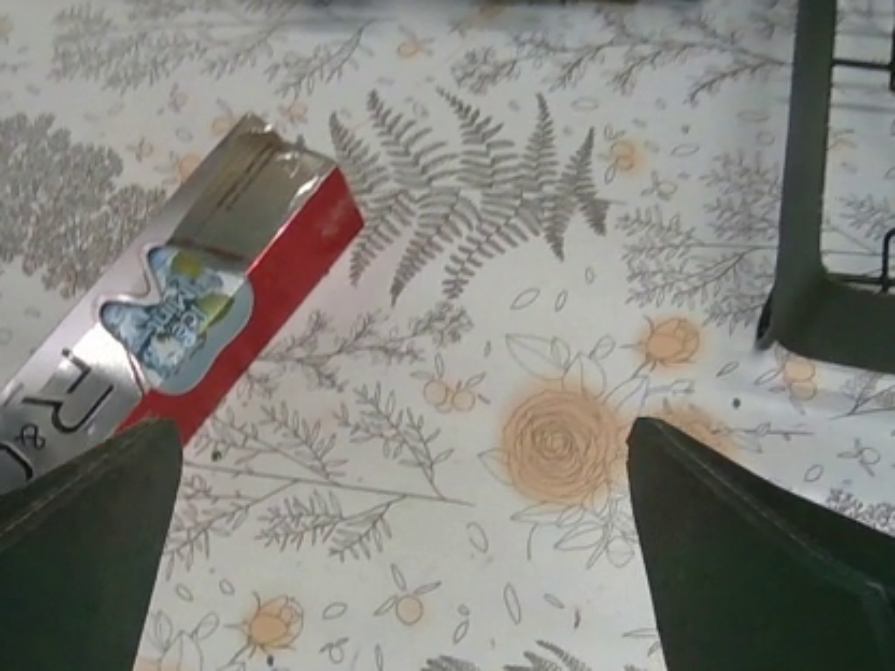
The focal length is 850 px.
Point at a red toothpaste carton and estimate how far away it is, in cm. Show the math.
Position in the image: (171, 327)
Endpoints: (81, 302), (209, 414)
Span in the image = sqrt((209 - 81)**2 + (414 - 302)**2) = 170 px
True span ~ 6.1 cm
Distance = focal length * true span / span in the image = 850 * 6.1 / 170 = 30.5 cm
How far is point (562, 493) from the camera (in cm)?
29.3
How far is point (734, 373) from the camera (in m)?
0.300
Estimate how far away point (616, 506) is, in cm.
28.8
